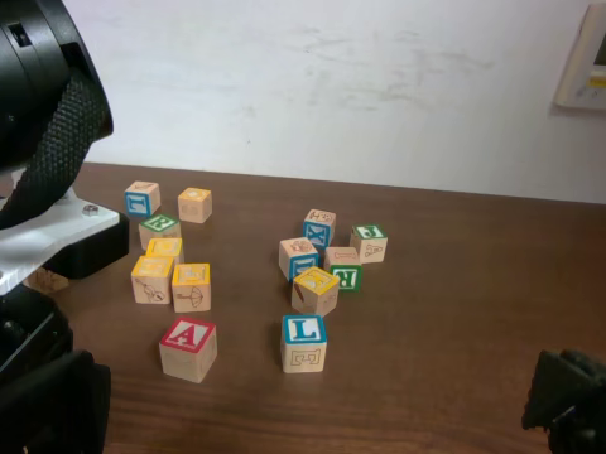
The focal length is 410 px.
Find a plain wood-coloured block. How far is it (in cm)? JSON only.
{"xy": [195, 201], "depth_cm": 47.9}
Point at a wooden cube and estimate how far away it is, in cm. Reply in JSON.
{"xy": [190, 339], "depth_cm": 28.5}
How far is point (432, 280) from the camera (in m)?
0.424
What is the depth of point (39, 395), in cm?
6.8
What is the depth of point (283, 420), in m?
0.270
